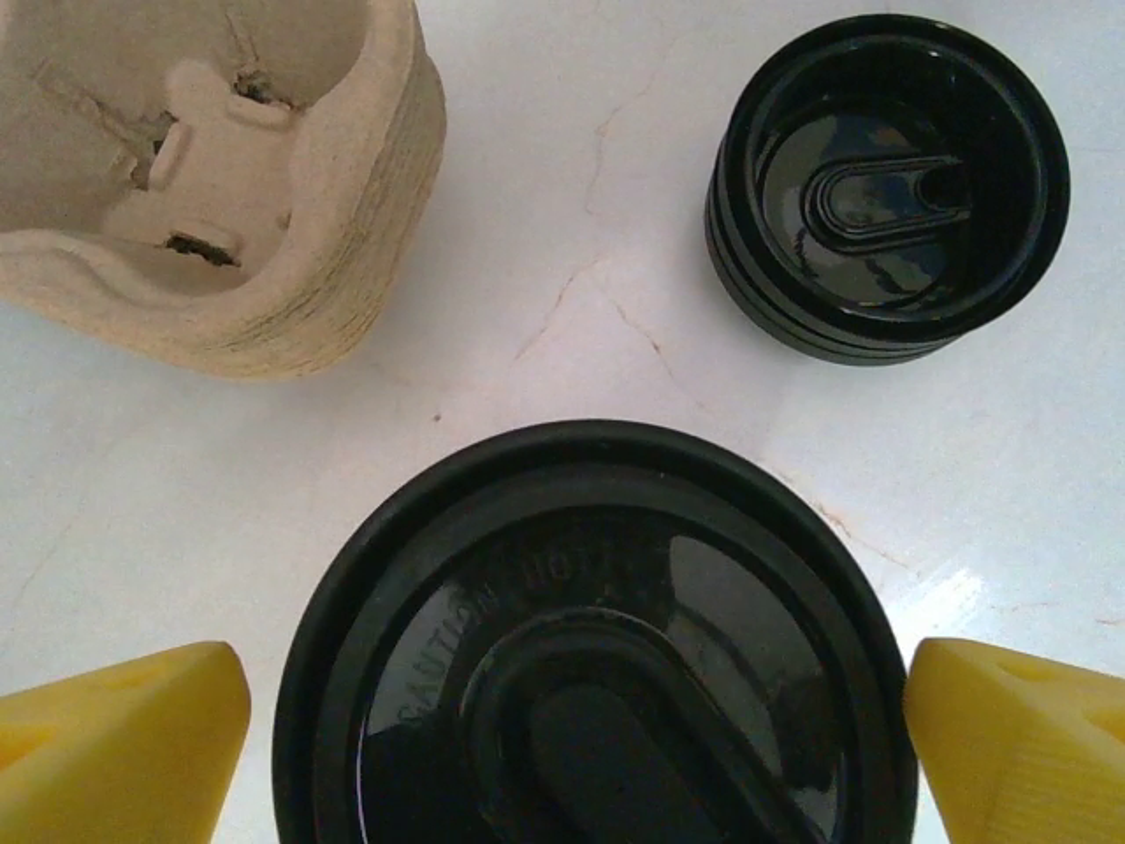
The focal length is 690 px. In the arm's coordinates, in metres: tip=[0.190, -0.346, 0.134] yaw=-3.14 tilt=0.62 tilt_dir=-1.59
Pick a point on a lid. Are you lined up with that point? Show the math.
Lid: pixel (589, 651)
Going straight down, the gripper lands at: (575, 678)
Error right in the image ≈ 0.002 m
Error up in the image ≈ 0.005 m
Image right, in the arm's axes = (cos(yaw), sin(yaw)) = (cos(-3.14), sin(-3.14)) = (-1.000, -0.002)
Image up, in the arm's axes = (-sin(yaw), cos(yaw)) = (0.002, -1.000)
Move = error right × image right + error up × image up = 0.002 × (-1.000, -0.002) + 0.005 × (0.002, -1.000) = (-0.002, -0.005) m
New position = tip + move = (0.190, -0.346) + (-0.002, -0.005) = (0.188, -0.351) m
Length of the move = √((-0.002)² + (-0.005)²) = 0.005 m
Lined up (within 0.02 m)? 0.005 < 0.02, so yes
